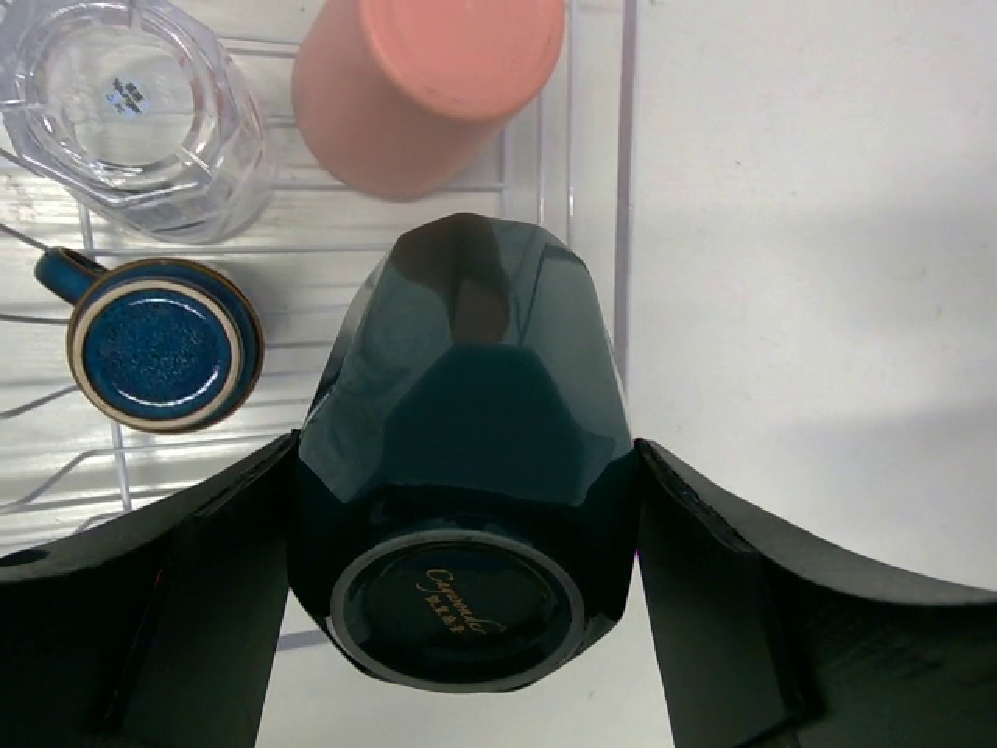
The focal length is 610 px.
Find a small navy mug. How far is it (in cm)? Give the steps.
Pixel: (156, 343)
Endpoints: (138, 429), (154, 258)
Span in the image = sqrt((154 - 138)**2 + (429 - 258)**2) = 172 px
True span ~ 5.9 cm
Depth = focal length * true span / span in the image = 610 * 5.9 / 172 = 20.9 cm
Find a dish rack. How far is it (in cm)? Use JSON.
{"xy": [620, 234], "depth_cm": 35.9}
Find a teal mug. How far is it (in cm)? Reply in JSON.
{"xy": [469, 359], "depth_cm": 11.6}
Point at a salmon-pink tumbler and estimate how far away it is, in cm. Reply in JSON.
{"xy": [419, 86], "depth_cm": 16.6}
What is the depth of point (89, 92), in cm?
17.6
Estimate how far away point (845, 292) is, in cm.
42.0
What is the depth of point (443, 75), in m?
0.166
